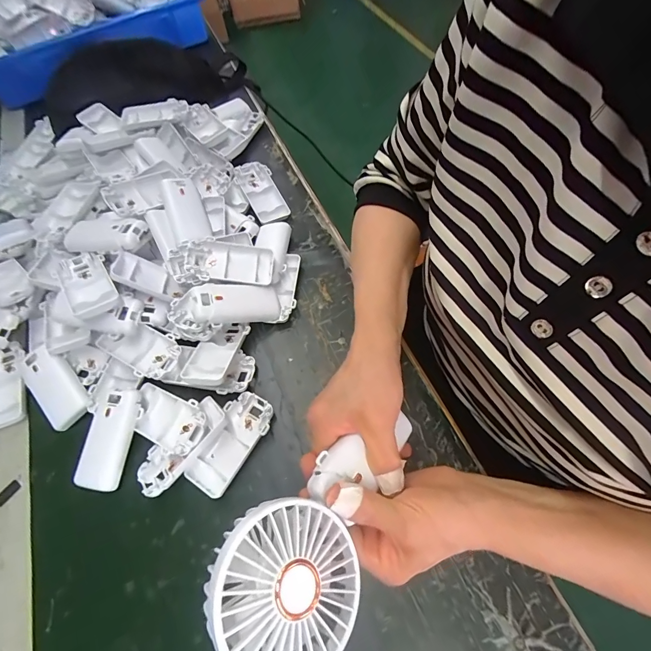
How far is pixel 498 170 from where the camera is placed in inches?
8.65

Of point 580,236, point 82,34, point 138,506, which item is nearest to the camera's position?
point 580,236

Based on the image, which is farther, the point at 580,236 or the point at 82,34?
the point at 82,34

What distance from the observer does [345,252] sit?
0.448 m

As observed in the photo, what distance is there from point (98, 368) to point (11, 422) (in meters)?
0.098

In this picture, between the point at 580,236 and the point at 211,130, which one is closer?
the point at 580,236

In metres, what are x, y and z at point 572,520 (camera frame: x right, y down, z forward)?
(0.167, 0.132, 0.237)

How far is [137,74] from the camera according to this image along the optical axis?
73.8cm

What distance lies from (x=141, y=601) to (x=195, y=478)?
0.097 meters

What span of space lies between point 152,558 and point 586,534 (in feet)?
1.097

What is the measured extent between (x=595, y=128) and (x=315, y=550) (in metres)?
0.266

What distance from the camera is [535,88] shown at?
0.184 metres

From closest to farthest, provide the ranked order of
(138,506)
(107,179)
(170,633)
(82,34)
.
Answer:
(170,633) < (138,506) < (107,179) < (82,34)

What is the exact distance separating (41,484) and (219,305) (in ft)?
0.778

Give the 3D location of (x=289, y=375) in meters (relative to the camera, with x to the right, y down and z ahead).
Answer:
(-0.038, 0.053, 0.371)

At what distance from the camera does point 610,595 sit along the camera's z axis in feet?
0.779

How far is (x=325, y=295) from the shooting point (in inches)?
16.45

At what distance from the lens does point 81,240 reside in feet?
1.319

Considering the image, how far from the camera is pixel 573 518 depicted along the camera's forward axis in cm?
23.9

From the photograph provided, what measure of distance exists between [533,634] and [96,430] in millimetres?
407

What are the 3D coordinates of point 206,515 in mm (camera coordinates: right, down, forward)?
(-107, 170, 314)

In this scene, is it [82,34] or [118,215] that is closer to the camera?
[118,215]

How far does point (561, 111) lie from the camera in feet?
0.584
